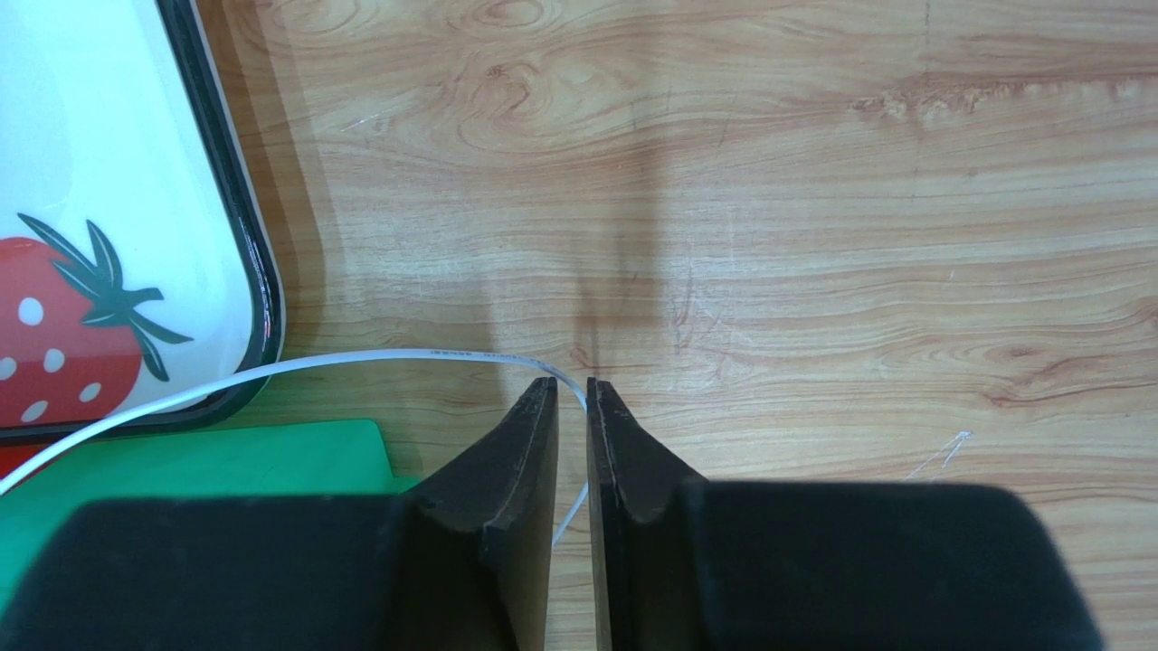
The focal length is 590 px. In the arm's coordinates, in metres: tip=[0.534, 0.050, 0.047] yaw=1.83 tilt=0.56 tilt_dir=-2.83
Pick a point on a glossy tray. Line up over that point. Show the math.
Glossy tray: pixel (259, 271)
Where the gripper would land: (573, 355)
Offset right in the image ~ -0.081 m
Offset up in the image ~ 0.030 m
Image right, in the arm's axes = (cos(yaw), sin(yaw)) = (cos(1.83), sin(1.83)) = (-0.256, 0.967)
Image up, in the arm's axes = (-sin(yaw), cos(yaw)) = (-0.967, -0.256)
Move = offset right * image right + offset up * image up = -0.081 * (-0.256, 0.967) + 0.030 * (-0.967, -0.256) = (-0.008, -0.086) m
New position = tip + move = (0.534, 0.050) + (-0.008, -0.086) = (0.526, -0.036) m
Length of the move = sqrt((-0.008)**2 + (-0.086)**2) = 0.086 m
Already lined up (within 0.02 m)? 0.086 >= 0.02, so no
